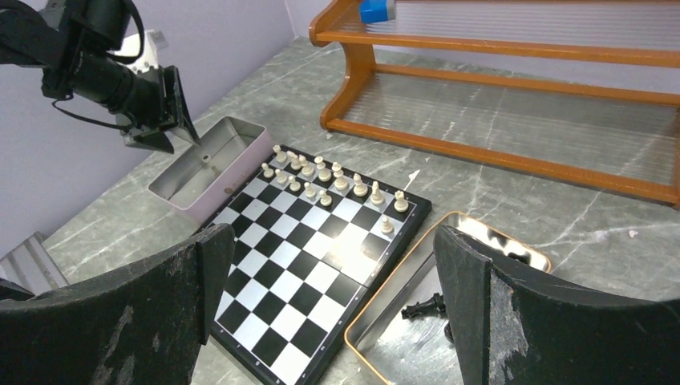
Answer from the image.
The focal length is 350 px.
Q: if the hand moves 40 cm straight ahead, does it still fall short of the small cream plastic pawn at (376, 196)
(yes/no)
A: No
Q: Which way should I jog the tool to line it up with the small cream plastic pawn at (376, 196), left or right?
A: right
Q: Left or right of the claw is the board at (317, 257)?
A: left
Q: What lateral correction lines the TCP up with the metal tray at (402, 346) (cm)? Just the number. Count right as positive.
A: +6.5
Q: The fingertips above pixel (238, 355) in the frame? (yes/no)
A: Yes
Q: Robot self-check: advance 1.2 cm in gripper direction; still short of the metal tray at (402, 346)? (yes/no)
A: Yes
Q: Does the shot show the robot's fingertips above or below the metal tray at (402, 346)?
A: Above
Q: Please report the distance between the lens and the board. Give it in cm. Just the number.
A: 43.7
